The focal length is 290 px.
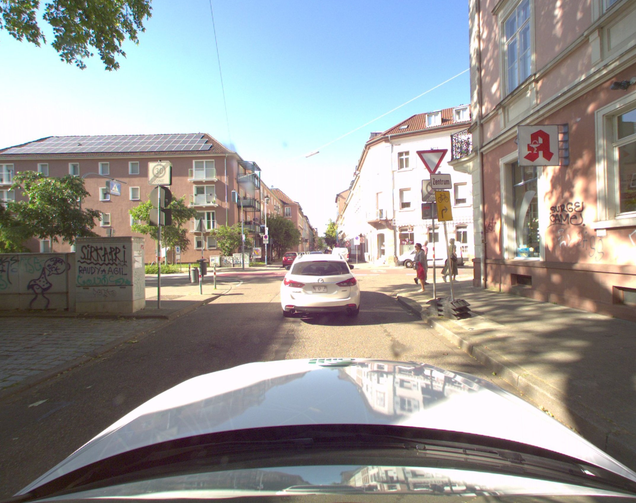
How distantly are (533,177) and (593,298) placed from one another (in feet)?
10.4

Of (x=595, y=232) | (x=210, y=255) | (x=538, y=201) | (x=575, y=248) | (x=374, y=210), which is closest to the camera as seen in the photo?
(x=595, y=232)

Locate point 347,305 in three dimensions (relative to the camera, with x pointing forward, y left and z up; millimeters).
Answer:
(6017, -638, -1107)

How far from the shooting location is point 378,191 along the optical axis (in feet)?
93.4

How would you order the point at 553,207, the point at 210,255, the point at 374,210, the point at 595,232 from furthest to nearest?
the point at 210,255, the point at 374,210, the point at 553,207, the point at 595,232

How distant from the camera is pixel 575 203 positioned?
18.1ft

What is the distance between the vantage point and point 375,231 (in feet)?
95.4

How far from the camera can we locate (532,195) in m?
7.08

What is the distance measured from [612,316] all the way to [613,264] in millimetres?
866

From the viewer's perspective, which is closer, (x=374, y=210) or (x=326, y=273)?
(x=326, y=273)

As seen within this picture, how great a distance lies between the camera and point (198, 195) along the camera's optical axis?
3246 centimetres

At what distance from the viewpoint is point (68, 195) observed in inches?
527

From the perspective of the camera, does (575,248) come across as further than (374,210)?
No

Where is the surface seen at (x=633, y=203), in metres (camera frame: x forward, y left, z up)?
(4.95, -5.66, 0.84)

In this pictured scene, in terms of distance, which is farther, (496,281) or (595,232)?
(496,281)

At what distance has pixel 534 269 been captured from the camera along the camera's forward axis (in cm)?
664

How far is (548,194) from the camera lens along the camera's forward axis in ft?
20.3

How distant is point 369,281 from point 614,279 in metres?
8.94

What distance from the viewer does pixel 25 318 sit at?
277 inches

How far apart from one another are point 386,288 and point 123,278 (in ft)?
27.3

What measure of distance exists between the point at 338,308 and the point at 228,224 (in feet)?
93.0

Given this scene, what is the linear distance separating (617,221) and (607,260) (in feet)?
2.35

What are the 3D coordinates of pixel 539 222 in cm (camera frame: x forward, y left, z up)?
(648, -514, 65)
